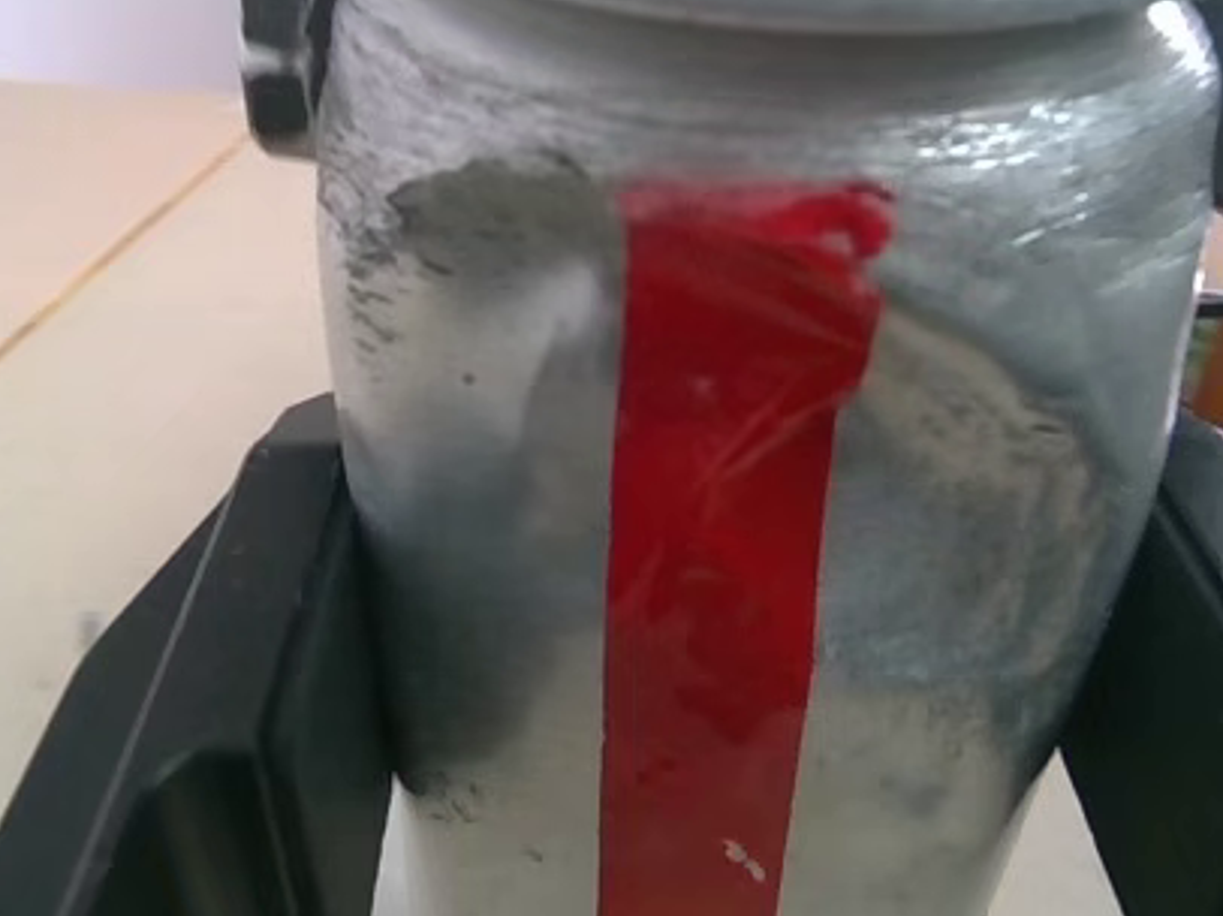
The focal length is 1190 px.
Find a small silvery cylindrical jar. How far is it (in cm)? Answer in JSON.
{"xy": [766, 103], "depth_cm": 5.5}
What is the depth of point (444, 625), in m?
0.070
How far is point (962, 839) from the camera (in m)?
0.077
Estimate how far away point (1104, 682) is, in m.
0.076
